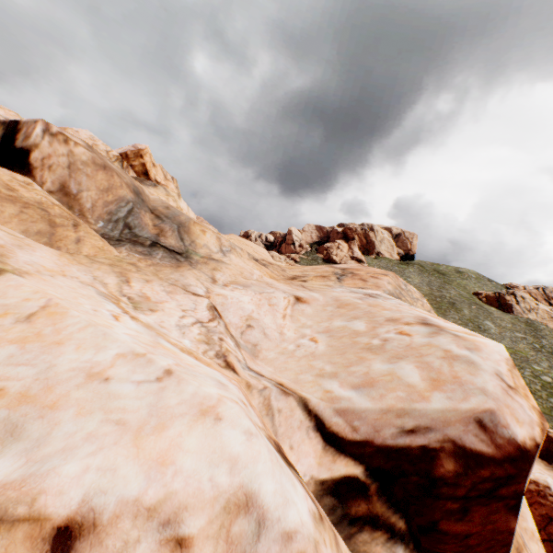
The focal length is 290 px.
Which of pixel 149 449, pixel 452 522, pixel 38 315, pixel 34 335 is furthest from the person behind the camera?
pixel 452 522

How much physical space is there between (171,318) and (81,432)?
4.14 meters

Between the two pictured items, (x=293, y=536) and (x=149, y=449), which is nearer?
(x=149, y=449)

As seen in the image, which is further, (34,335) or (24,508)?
(34,335)

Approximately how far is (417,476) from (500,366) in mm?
3441

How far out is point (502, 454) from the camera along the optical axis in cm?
521

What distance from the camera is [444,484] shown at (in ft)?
17.2

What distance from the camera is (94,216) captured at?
1049 cm

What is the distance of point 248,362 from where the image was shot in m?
7.00

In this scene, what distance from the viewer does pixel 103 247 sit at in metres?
9.09

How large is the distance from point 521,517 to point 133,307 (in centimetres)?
1207

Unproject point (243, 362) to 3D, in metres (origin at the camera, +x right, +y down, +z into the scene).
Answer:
(-0.75, 1.93, 6.64)

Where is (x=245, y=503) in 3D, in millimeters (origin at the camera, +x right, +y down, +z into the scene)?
(-294, 2120, 2764)

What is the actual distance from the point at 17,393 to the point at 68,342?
0.75 m

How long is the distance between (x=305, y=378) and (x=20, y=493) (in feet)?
18.2

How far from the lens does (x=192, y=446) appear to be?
9.10 ft

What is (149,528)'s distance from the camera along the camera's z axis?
7.72ft

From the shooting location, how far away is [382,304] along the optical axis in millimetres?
10983

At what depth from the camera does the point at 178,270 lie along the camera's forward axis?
9.72m

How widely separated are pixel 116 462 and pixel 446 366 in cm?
665

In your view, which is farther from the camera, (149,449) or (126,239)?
(126,239)

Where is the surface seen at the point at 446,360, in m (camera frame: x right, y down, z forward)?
(3.92, 1.93, 6.84)

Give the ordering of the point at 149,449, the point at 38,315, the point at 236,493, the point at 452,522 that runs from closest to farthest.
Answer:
1. the point at 149,449
2. the point at 236,493
3. the point at 38,315
4. the point at 452,522
